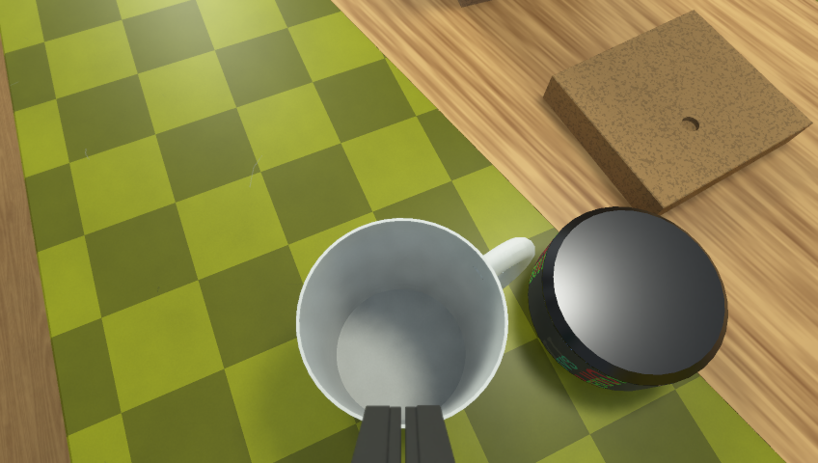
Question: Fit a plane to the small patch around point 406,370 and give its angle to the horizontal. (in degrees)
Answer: 0

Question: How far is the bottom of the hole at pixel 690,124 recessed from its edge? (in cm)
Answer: 0.3

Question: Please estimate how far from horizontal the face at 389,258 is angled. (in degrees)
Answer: 87

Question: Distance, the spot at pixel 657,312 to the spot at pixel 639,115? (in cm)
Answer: 12.0

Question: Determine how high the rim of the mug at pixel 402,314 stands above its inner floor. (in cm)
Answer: 7.8

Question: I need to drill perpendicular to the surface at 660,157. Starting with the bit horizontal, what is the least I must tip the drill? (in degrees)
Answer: 90

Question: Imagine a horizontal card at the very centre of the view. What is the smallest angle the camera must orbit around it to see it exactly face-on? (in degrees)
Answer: 23

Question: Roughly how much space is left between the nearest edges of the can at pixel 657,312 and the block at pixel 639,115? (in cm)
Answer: 1.3

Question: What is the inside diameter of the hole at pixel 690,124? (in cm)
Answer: 1.0

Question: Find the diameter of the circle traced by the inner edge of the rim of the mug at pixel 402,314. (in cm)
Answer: 7.1

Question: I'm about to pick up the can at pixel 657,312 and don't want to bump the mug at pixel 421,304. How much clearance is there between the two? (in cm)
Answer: 1.0

